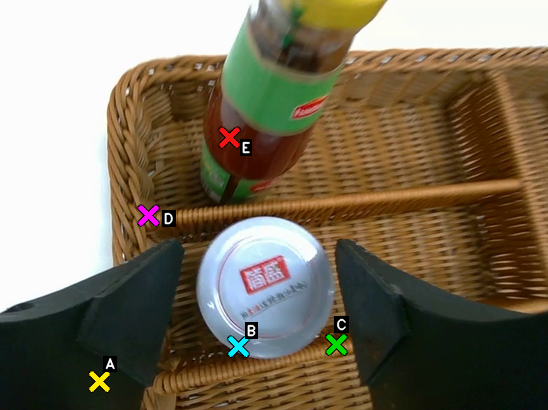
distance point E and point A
About 99 millimetres, straight-line.
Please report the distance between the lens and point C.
189 millimetres or so.
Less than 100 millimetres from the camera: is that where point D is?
No
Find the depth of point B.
The depth is 143 millimetres.
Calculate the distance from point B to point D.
I get 91 millimetres.
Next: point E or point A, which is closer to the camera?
Looks like point A.
